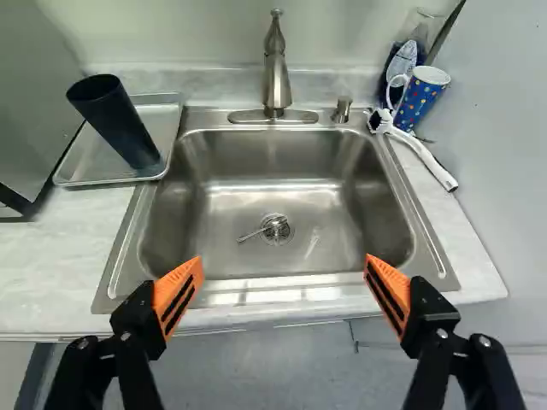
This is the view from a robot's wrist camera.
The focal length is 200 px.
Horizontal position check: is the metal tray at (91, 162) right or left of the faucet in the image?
Left
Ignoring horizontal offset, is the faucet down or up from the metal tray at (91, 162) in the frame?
Up
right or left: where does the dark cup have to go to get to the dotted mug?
Right
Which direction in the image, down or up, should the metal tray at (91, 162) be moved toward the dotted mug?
Up
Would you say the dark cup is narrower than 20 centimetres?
Yep
